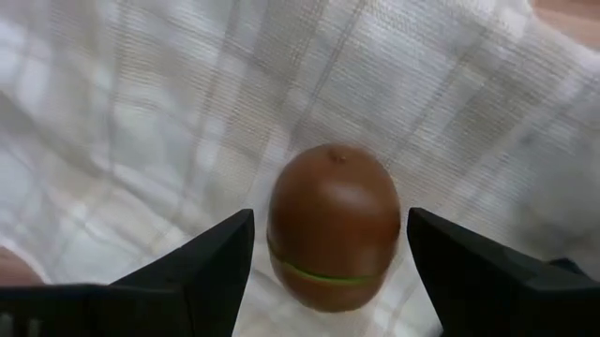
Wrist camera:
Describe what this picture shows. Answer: A rounded brown object with a thin green line across it sits on a pale checked cloth, between two black gripper fingers.
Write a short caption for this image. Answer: Brown rounded object between gripper fingers
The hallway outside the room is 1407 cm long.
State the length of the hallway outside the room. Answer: The hallway is 1407 cm long.
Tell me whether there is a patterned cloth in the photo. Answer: Yes, there is a pale cloth with a checked pattern.
